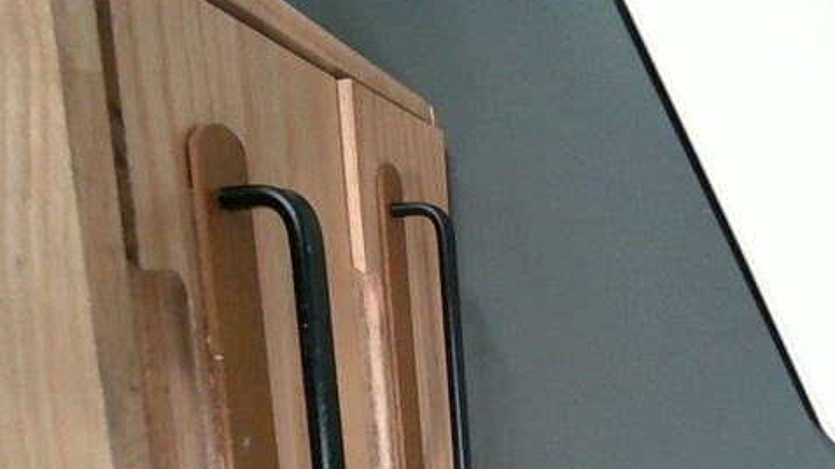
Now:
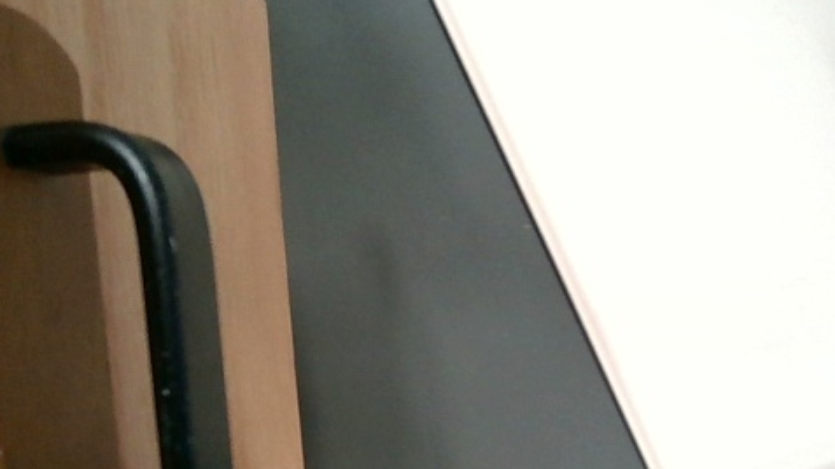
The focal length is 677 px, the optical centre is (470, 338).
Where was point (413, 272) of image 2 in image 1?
[607, 250]
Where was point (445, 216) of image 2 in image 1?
[636, 203]
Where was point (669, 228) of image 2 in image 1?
[831, 210]
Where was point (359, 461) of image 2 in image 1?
[555, 408]
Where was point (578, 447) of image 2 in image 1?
[748, 393]
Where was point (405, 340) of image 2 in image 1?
[598, 306]
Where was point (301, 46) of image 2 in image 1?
[512, 63]
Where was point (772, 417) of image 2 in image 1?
out of view
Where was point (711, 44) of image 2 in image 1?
out of view
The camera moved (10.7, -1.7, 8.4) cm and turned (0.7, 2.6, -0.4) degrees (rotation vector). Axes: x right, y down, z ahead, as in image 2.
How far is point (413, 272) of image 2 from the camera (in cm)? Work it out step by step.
Same point in image 1: (607, 250)
Lens distortion: small
Without the rotation = (607, 250) rotated by (-0.7, -2.6, 0.4) degrees = (576, 260)
Disparity in x = 576 - 413 = 163 px
Pixels from centre = 576 - 470 = 106 px
Depth = (focal length * move right - pixels from centre * move ahead) / disparity = (677 * 10.7 - 106 * 8.4) / 163 = (7243.9 - 890.4) / 163 = 6353.5 / 163 = 39.0 cm
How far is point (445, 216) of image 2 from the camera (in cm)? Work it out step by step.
Same point in image 1: (636, 203)
Lens distortion: small
Without the rotation = (636, 203) rotated by (-0.7, -2.6, 0.4) degrees = (604, 214)
Disparity in x = 604 - 445 = 159 px
Pixels from centre = 604 - 470 = 134 px
Depth = (focal length * move right - pixels from centre * move ahead) / disparity = (677 * 10.7 - 134 * 8.4) / 159 = (7243.9 - 1125.6) / 159 = 6118.3 / 159 = 38.5 cm
